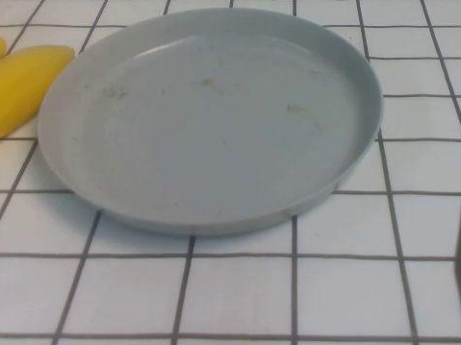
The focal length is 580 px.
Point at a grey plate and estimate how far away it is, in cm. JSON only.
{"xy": [211, 115], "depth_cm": 35.8}
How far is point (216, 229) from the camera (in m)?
0.28
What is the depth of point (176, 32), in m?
0.41
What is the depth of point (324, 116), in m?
0.36
